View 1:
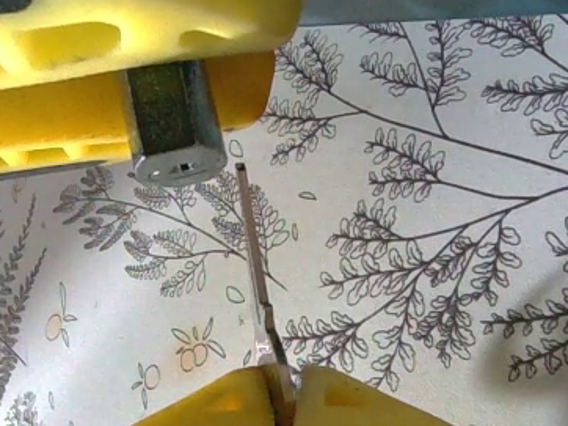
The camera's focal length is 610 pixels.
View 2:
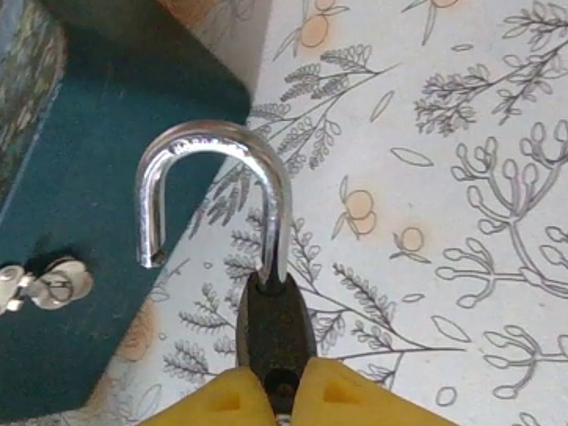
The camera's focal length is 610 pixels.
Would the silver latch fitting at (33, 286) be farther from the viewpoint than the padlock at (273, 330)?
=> yes
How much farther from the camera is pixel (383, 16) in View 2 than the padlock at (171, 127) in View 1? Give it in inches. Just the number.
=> 4.3
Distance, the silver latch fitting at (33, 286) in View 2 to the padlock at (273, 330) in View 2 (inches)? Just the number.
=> 4.9
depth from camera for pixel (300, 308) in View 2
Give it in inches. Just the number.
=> 4.0
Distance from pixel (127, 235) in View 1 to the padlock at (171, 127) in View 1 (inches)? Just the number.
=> 4.1
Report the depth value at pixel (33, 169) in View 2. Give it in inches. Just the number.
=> 6.6
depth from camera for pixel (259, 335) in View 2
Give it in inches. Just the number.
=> 3.9
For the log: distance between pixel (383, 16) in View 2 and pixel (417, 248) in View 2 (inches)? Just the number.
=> 2.8
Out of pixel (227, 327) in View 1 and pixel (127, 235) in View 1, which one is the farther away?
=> pixel (127, 235) in View 1
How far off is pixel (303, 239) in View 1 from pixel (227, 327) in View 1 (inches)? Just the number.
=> 1.0
